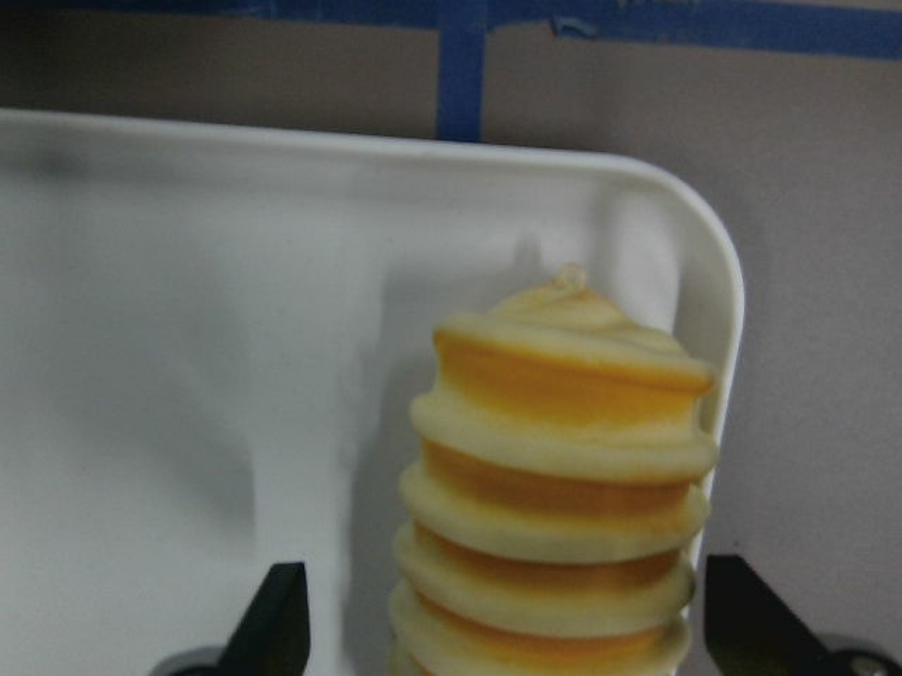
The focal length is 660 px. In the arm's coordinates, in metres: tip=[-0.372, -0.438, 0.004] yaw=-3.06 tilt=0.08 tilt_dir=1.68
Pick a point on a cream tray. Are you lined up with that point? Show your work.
Cream tray: at (213, 352)
Going straight down, the gripper lands at: (502, 573)
Error right in the image ~ -0.068 m
Error up in the image ~ 0.055 m
Image right, in the arm's axes = (cos(yaw), sin(yaw)) = (cos(-3.06), sin(-3.06)) = (-0.997, -0.082)
Image up, in the arm's axes = (-sin(yaw), cos(yaw)) = (0.082, -0.997)
Move = error right * image right + error up * image up = -0.068 * (-0.997, -0.082) + 0.055 * (0.082, -0.997) = (0.072, -0.049) m
New position = tip + move = (-0.372, -0.438) + (0.072, -0.049) = (-0.300, -0.487) m
Distance to move = sqrt(0.072**2 + (-0.049)**2) = 0.087 m
Lined up (within 0.02 m)? 0.087 >= 0.02, so no
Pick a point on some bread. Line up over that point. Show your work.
Bread: at (564, 478)
Going straight down, the gripper lands at: (502, 573)
Error right in the image ~ 0.008 m
Error up in the image ~ 0.039 m
Image right, in the arm's axes = (cos(yaw), sin(yaw)) = (cos(-3.06), sin(-3.06)) = (-0.997, -0.082)
Image up, in the arm's axes = (-sin(yaw), cos(yaw)) = (0.082, -0.997)
Move = error right * image right + error up * image up = 0.008 * (-0.997, -0.082) + 0.039 * (0.082, -0.997) = (-0.005, -0.040) m
New position = tip + move = (-0.372, -0.438) + (-0.005, -0.040) = (-0.377, -0.478) m
Distance to move = sqrt((-0.005)**2 + (-0.040)**2) = 0.040 m
Already lined up (within 0.02 m)? 0.040 >= 0.02, so no
